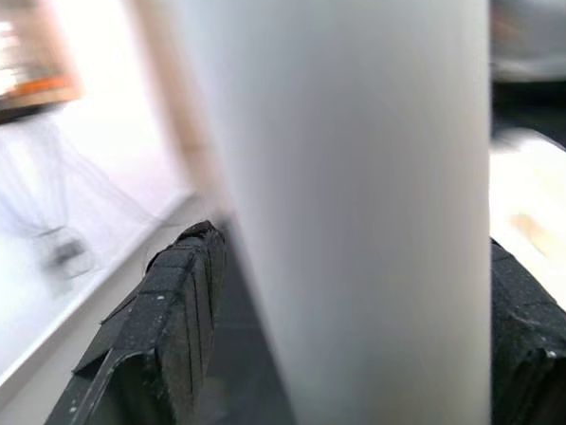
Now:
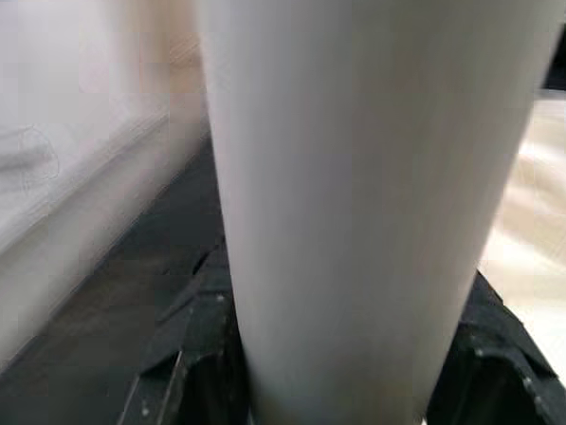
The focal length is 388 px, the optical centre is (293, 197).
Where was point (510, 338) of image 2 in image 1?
on the gripper
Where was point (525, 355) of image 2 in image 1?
on the gripper
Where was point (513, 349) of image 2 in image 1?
on the gripper
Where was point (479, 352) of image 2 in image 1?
on the gripper
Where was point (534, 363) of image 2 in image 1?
on the gripper
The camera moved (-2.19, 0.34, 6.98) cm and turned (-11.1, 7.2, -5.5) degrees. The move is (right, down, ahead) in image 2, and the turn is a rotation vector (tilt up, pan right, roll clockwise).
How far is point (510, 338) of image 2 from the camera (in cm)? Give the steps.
Match in image 1: it moves with the camera, so can't triangulate
Estimated depth: about 6.0 cm
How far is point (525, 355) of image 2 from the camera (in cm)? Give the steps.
Match in image 1: it moves with the camera, so can't triangulate
Estimated depth: about 5.8 cm
